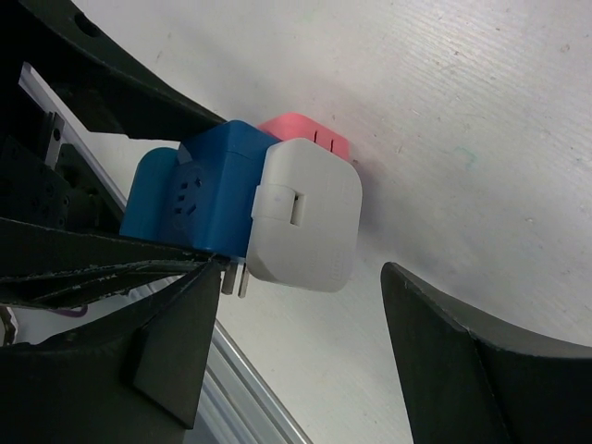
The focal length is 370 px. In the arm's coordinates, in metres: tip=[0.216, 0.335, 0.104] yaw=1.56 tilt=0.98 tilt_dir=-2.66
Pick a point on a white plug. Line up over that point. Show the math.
White plug: at (304, 213)
Where the gripper would land: (316, 267)
Gap right in the picture ~ -0.004 m
Gap up in the picture ~ 0.024 m
Picture right, in the arm's axes = (cos(yaw), sin(yaw)) = (cos(1.56), sin(1.56)) = (0.011, 1.000)
Picture up, in the arm's axes = (-sin(yaw), cos(yaw)) = (-1.000, 0.011)
Move = gap right * picture right + gap up * picture up = -0.004 * (0.011, 1.000) + 0.024 * (-1.000, 0.011) = (-0.024, -0.004) m
Goal = tip + move = (0.216, 0.335) + (-0.024, -0.004) = (0.192, 0.331) m
Distance to move = sqrt((-0.024)**2 + (-0.004)**2) = 0.024 m
Lined up already (within 0.02 m)? 0.024 >= 0.02, so no
